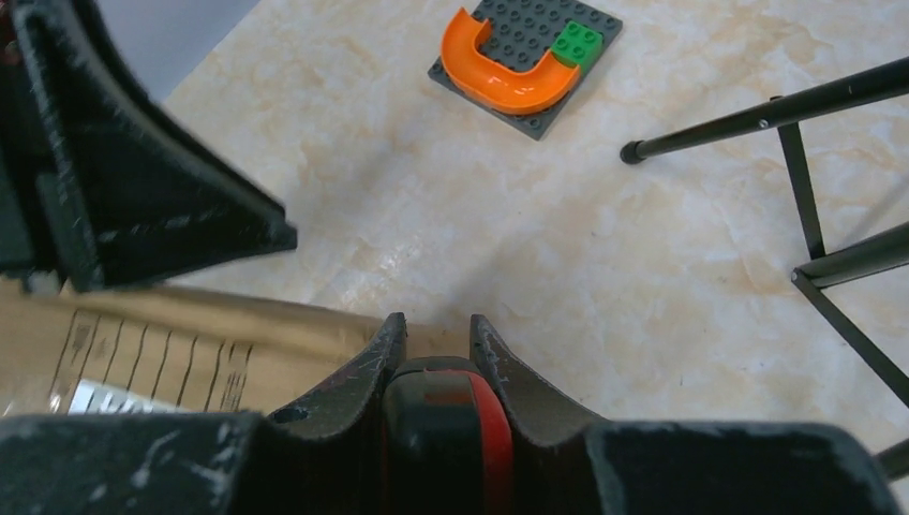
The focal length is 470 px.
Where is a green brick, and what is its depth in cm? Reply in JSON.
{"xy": [576, 48], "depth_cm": 38.3}
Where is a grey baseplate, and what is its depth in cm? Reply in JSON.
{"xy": [528, 20], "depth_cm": 41.6}
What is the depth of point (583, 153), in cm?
39.6
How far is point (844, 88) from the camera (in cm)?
18.3
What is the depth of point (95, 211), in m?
0.166
